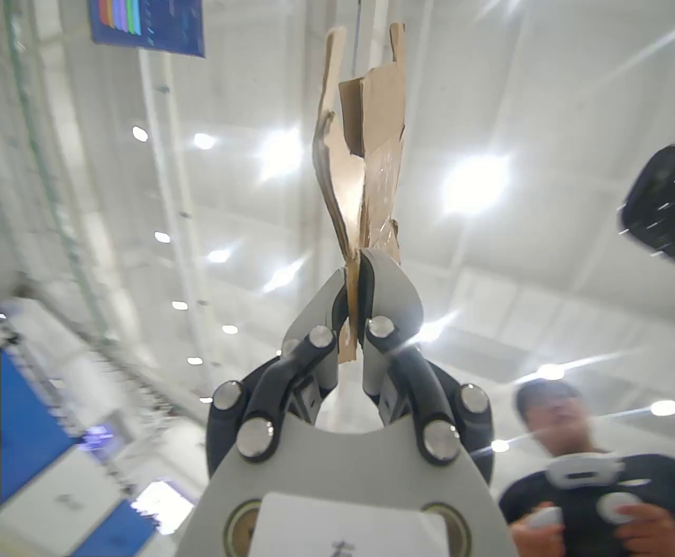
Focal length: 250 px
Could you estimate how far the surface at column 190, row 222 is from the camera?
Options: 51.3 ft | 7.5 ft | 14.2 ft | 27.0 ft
14.2 ft
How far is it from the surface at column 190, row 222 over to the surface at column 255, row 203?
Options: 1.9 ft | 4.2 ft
4.2 ft
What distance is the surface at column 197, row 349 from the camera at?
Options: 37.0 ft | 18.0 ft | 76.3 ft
18.0 ft
